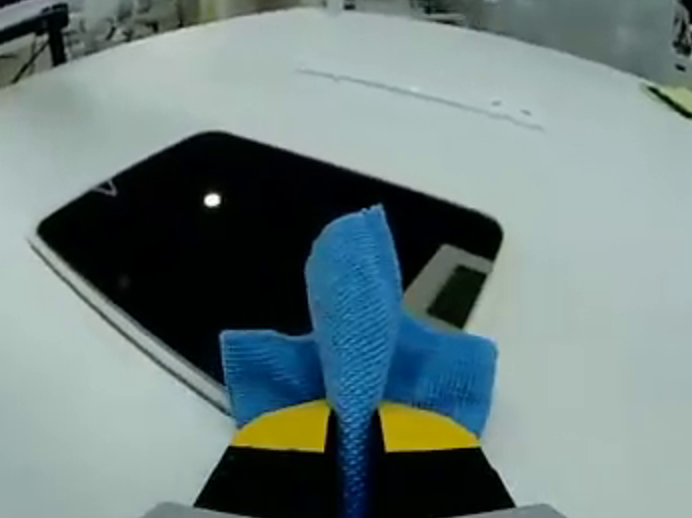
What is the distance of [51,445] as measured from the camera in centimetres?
11.3

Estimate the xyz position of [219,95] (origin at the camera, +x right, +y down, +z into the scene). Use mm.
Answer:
(-128, -164, 389)

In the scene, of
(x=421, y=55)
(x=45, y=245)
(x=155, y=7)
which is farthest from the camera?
(x=155, y=7)

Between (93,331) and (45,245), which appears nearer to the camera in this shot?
(93,331)

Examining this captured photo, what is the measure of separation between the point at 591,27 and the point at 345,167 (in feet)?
2.943

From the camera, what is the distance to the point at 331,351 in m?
0.116

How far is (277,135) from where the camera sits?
314 mm

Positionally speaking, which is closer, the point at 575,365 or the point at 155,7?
the point at 575,365

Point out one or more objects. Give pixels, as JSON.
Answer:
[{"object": "mirror", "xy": [269, 253]}]

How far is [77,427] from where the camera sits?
121mm

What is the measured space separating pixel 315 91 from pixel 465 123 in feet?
0.505

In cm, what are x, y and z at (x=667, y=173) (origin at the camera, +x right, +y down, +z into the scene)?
(30.7, -7.3, 31.1)

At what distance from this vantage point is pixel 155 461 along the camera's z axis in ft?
0.386

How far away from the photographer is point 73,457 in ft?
0.367

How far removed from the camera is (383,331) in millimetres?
121

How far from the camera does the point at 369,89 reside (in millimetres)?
417

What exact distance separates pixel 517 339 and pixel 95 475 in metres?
0.169

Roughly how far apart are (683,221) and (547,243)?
0.148 metres
